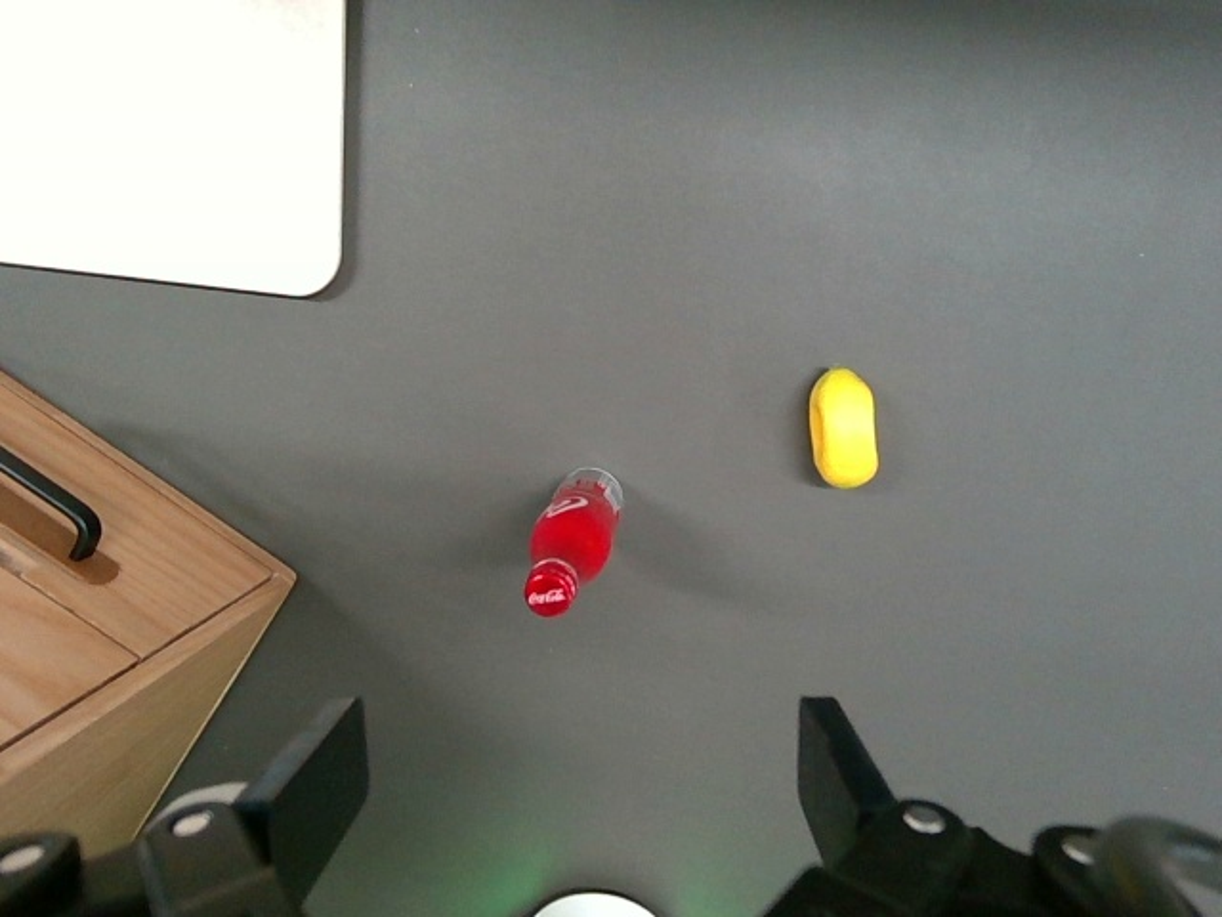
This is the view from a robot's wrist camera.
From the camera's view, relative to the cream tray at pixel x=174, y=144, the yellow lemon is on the right.
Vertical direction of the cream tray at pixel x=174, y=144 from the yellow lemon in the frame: up
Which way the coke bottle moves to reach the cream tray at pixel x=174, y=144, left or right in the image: left.
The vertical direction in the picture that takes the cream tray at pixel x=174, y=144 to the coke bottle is down.
